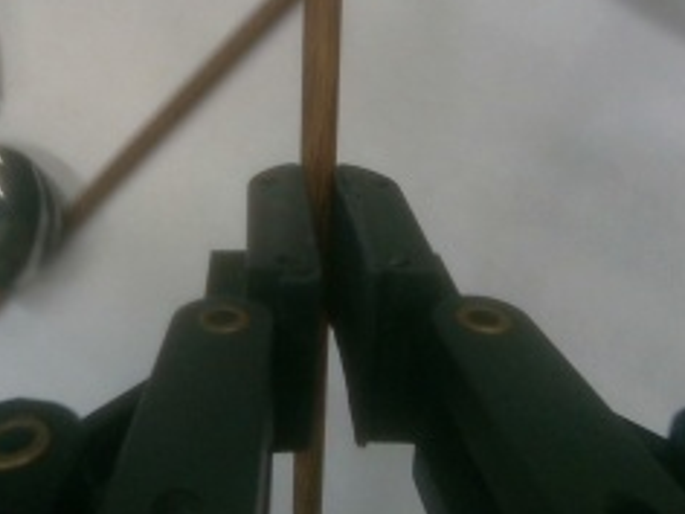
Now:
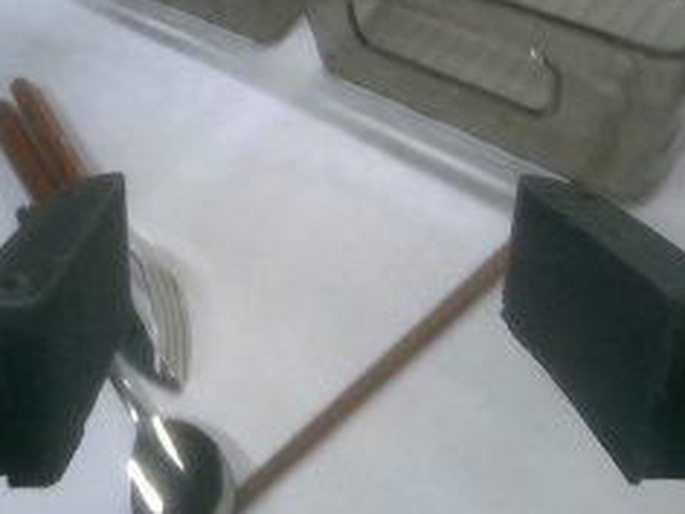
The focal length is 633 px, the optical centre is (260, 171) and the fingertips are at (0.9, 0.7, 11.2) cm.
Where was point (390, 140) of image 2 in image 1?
out of view
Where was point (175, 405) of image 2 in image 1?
out of view
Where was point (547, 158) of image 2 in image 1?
out of view
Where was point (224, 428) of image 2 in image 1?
[47, 146]
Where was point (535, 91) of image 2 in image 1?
out of view
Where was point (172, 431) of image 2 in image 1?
out of view
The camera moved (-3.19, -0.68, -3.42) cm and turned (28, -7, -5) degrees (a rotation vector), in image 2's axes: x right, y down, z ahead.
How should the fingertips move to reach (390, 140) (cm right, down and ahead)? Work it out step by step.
In image 1: out of view, so can't triangulate
Depth ≈ 26.5 cm
Right of the camera = (x - centre x) * depth / focal length = (390 - 260) * 26.5 / 633 = 5.4 cm
Down from the camera = (y - centre y) * depth / focal length = (140 - 171) * 26.5 / 633 = -1.3 cm
From the fingertips = (right, down, depth) - fingertips = (5.4, -1.3, 26.5) - (0.9, 0.7, 11.2) = (4.5, -2.0, 15.3) cm
If I closed now, would that point be between the fingertips? no
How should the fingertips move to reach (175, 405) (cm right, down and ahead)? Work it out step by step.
In image 1: out of view, so can't triangulate
Depth ≈ 22.6 cm
Right of the camera = (x - centre x) * depth / focal length = (175 - 260) * 22.6 / 633 = -3.0 cm
Down from the camera = (y - centre y) * depth / focal length = (405 - 171) * 22.6 / 633 = 8.4 cm
From the fingertips = (right, down, depth) - fingertips = (-3.0, 8.4, 22.6) - (0.9, 0.7, 11.2) = (-3.9, 7.7, 11.4) cm
If I closed now, would that point be between the fingertips? no
